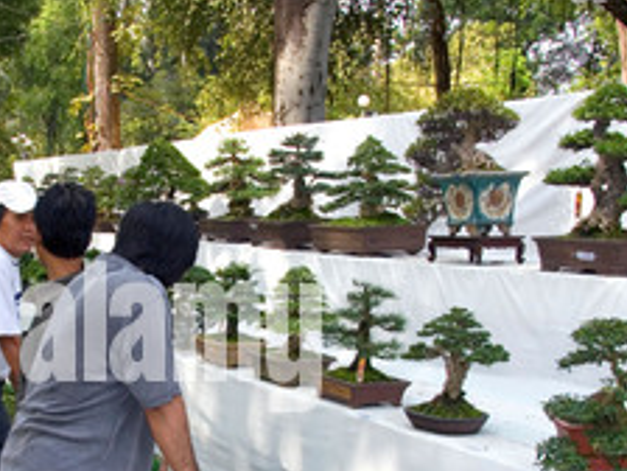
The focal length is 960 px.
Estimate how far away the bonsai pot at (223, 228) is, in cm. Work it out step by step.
Endpoints: (201, 229), (253, 229)
Physical size ≈ 36.5 cm
Size in pixels = 253 − 201 = 52 px
Distance = focal length × physical size / size in pixels = 960 × 36.5 / 52 = 673.8 cm
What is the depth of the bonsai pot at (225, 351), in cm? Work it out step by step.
Endpoints: (195, 349), (261, 354)
Physical size ≈ 35.2 cm
Size in pixels = √((261 − 195)² + (354 − 349)²) = 66 px
Distance = focal length × physical size / size in pixels = 960 × 35.2 / 66 = 512.0 cm
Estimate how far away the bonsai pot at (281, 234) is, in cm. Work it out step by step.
Endpoints: (252, 233), (311, 236)
Physical size ≈ 36.1 cm
Size in pixels = √((311 − 252)² + (236 − 233)²) = 59 px
Distance = focal length × physical size / size in pixels = 960 × 36.1 / 59 = 587.4 cm
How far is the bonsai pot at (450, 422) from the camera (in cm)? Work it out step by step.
Endpoints: (405, 414), (487, 420)
Physical size ≈ 29.9 cm
Size in pixels = √((487 − 405)² + (420 − 414)²) = 82 px
Distance = focal length × physical size / size in pixels = 960 × 29.9 / 82 = 350.0 cm
